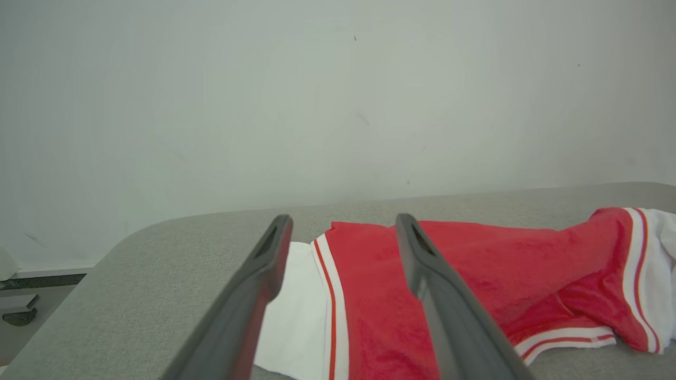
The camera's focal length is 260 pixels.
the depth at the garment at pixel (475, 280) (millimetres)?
212

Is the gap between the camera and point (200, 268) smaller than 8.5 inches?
No

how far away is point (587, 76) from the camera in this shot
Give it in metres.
0.614

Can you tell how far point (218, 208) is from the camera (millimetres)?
664

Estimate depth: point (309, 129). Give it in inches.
23.5

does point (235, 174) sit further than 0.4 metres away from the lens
Yes

